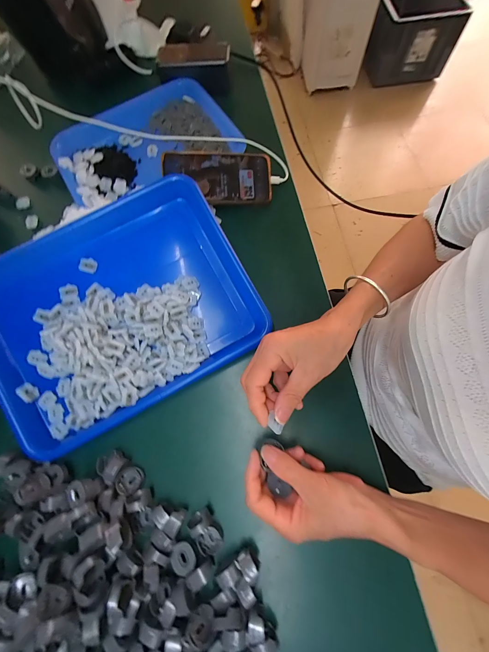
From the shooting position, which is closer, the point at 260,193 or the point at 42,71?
the point at 260,193

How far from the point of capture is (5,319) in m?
0.33

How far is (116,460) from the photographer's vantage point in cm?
30.5

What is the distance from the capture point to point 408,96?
144.3 cm

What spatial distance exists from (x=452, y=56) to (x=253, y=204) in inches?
73.77

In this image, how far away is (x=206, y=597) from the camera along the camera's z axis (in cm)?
26.3

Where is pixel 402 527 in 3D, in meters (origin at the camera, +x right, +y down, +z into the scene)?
(0.143, 0.182, 0.229)

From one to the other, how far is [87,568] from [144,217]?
398 millimetres

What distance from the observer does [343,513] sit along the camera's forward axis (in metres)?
0.22

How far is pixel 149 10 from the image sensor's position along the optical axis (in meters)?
0.85

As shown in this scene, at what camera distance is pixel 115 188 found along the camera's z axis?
435 mm

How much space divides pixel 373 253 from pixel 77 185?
1157 millimetres

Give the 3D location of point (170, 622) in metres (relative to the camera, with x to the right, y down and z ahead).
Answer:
(-0.073, 0.292, 0.254)

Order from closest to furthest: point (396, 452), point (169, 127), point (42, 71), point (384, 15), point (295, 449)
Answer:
point (295, 449) → point (396, 452) → point (169, 127) → point (42, 71) → point (384, 15)

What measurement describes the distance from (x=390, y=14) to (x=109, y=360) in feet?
6.33

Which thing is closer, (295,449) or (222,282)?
(295,449)

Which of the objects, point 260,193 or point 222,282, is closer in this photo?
point 222,282

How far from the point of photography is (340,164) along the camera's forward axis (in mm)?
1323

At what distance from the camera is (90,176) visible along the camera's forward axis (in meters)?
0.43

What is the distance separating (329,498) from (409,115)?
196.1 cm

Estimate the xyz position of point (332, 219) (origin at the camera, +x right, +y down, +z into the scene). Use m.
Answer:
(0.419, -0.507, 1.228)

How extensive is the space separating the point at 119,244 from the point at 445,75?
2.07 metres

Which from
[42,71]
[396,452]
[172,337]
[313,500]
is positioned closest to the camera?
[313,500]
